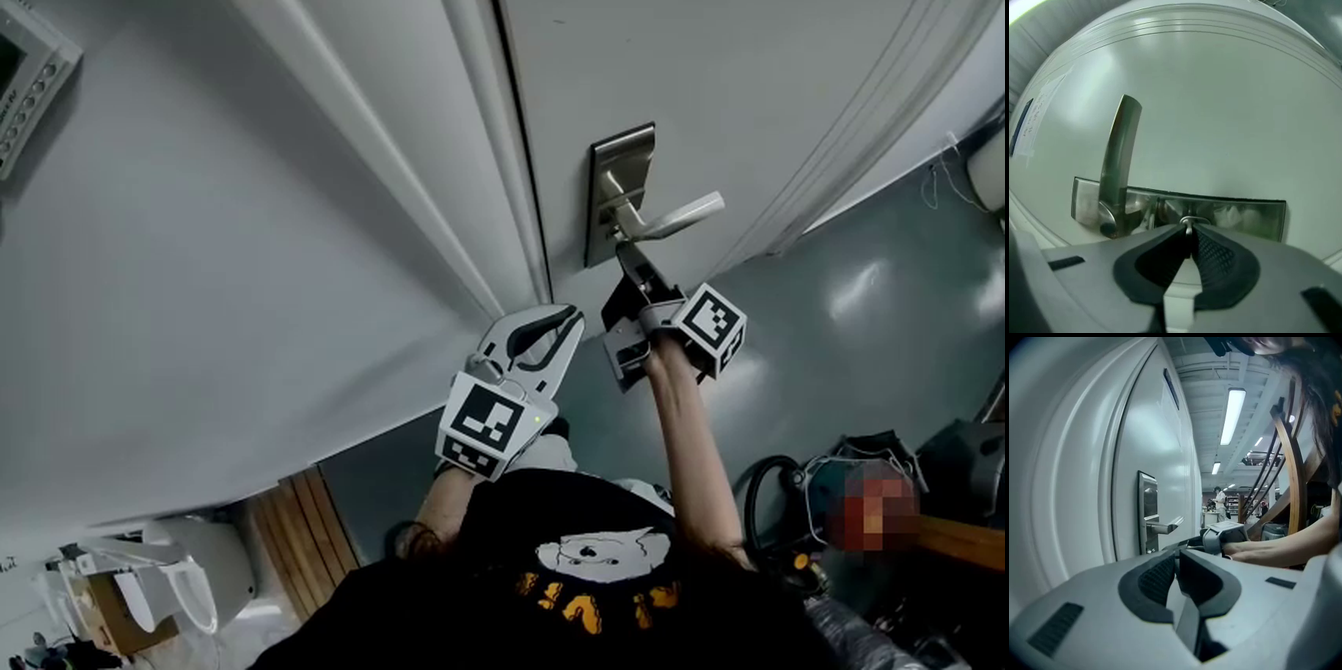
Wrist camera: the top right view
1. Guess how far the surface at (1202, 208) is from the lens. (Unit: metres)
Approximately 0.126 metres.
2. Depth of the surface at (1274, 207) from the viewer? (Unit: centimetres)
Approximately 11.3 centimetres.
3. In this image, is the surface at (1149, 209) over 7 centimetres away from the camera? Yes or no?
Yes.
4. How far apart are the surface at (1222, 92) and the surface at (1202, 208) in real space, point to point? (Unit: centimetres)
Approximately 18.1 centimetres.
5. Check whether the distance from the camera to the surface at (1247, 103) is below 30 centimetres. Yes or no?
Yes.
